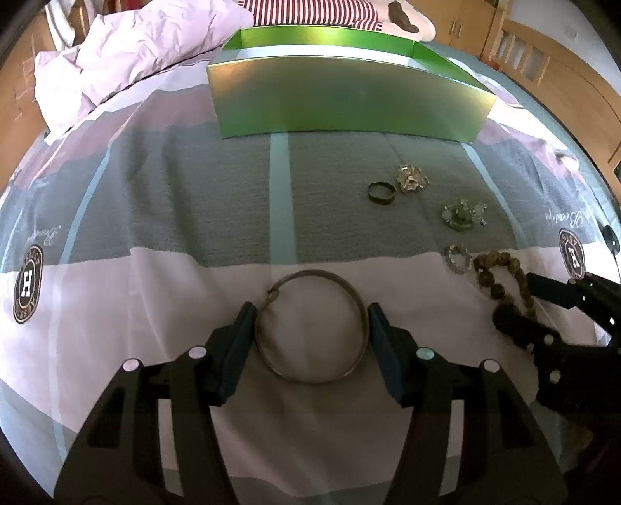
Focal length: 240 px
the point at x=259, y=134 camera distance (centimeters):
18.9
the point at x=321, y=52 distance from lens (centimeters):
26.6
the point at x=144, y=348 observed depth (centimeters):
9.8
